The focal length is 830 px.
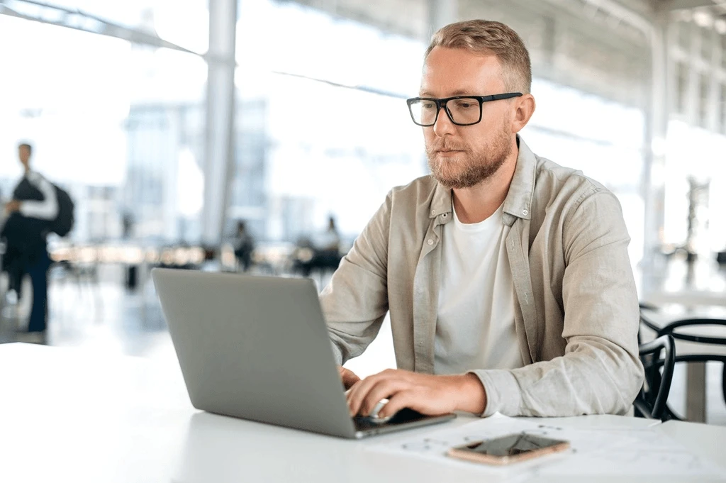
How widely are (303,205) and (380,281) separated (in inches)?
377

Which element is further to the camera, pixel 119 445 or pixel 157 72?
pixel 157 72

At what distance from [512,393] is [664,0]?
18.7m

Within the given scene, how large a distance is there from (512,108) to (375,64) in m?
10.2

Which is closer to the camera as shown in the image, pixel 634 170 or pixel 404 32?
pixel 404 32

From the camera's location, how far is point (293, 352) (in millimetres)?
1031

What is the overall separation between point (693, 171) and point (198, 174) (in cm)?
1315

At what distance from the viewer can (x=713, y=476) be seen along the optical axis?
2.89 feet

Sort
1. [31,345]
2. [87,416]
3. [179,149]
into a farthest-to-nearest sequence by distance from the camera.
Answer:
1. [179,149]
2. [31,345]
3. [87,416]

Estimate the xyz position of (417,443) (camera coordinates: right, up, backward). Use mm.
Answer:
(67, -246, -1007)

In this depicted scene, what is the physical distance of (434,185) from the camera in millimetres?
1785

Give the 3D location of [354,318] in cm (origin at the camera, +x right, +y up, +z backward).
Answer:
(-2, -16, -169)

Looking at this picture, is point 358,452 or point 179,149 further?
point 179,149

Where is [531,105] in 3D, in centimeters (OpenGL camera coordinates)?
(34, 27, -165)

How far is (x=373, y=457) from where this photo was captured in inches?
37.4

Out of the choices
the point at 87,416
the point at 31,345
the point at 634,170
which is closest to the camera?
the point at 87,416

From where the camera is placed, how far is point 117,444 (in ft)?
3.45

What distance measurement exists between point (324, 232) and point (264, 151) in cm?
152

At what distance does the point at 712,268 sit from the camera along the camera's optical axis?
18.3 m

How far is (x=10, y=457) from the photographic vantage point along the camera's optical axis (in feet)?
3.27

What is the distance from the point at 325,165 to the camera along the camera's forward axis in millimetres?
11438

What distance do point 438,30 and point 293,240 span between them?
9.72 m

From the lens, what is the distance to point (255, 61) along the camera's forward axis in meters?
10.0
